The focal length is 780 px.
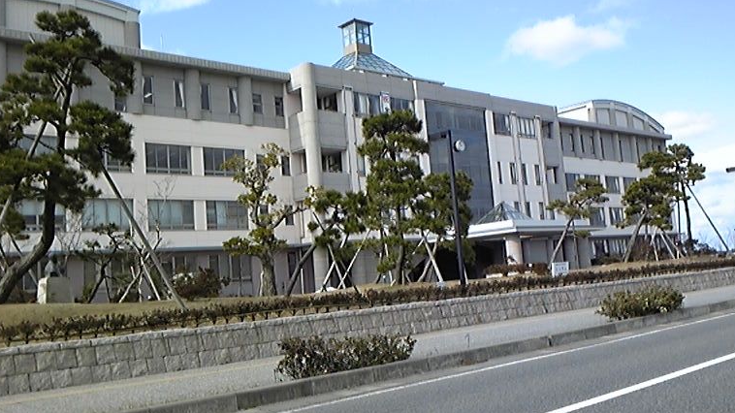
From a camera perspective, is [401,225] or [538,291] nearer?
[538,291]

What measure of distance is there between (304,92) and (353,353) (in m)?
38.0

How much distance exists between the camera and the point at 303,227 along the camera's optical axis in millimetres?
49008

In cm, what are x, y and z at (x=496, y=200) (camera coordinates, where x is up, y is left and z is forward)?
(49, -998, 5991)

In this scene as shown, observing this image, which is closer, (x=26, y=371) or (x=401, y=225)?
(x=26, y=371)

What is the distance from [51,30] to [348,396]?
13.7 meters

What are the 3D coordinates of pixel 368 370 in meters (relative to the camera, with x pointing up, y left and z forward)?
(-2.42, -0.02, 11.49)

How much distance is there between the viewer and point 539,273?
40.2 meters

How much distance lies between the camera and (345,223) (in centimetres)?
3015

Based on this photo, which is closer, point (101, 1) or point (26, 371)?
point (26, 371)

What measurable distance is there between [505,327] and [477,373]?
7415 mm

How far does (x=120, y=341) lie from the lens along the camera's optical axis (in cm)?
1339

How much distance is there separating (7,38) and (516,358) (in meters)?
33.6

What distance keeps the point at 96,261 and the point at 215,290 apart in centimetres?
589

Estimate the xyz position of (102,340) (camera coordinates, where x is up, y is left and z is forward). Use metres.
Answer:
(-2.27, 4.47, 13.17)

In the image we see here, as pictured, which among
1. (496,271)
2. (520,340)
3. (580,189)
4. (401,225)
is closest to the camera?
(520,340)

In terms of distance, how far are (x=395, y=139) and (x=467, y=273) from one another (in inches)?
1143

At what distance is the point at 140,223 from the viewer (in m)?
41.9

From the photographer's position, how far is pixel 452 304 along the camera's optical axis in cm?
1979

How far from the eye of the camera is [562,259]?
62786mm

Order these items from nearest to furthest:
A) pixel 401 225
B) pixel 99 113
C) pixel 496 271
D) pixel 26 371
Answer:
pixel 26 371 < pixel 99 113 < pixel 401 225 < pixel 496 271

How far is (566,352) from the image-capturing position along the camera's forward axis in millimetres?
13579

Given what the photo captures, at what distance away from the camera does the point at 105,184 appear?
136 ft
